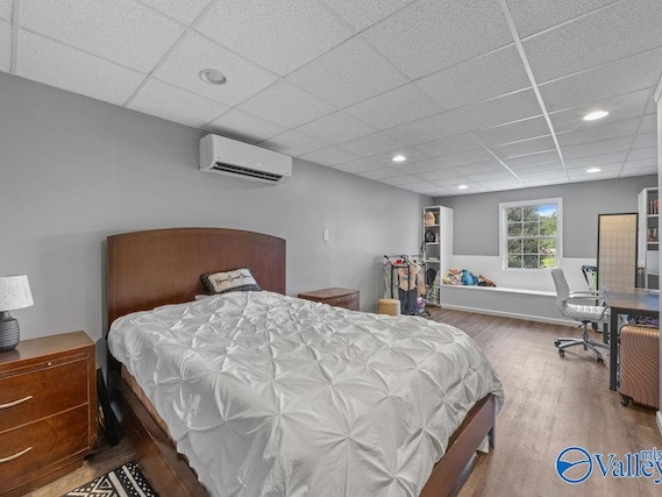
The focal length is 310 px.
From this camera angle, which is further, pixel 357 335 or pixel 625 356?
pixel 625 356

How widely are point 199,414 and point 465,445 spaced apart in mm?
1306

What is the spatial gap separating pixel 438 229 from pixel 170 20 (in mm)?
5988

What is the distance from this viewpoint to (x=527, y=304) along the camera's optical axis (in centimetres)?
546

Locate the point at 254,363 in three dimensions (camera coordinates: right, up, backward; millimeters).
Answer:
(-351, -525, -1409)

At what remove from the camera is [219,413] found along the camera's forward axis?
3.72 ft

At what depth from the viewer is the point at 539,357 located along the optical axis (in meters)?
3.66

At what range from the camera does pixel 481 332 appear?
4.72m

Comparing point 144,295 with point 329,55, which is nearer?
point 329,55

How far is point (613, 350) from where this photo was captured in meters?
2.87

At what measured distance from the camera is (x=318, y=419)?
3.31 feet

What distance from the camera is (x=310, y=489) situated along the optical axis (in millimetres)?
871

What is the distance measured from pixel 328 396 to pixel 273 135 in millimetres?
2690

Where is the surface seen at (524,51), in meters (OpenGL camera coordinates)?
(1.12, 1.14, -1.83)

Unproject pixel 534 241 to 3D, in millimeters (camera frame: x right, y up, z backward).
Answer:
(3877, 135, -5997)

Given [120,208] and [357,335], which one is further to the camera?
[120,208]

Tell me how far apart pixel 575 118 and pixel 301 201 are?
2853 millimetres

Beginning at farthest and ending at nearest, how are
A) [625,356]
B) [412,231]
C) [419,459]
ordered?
1. [412,231]
2. [625,356]
3. [419,459]

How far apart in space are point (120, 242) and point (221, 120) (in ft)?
4.42

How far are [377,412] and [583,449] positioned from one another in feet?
6.09

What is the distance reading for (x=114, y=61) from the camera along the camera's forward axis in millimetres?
1876

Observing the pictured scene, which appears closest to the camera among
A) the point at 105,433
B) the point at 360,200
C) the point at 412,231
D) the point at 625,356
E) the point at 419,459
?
the point at 419,459

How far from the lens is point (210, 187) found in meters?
3.08
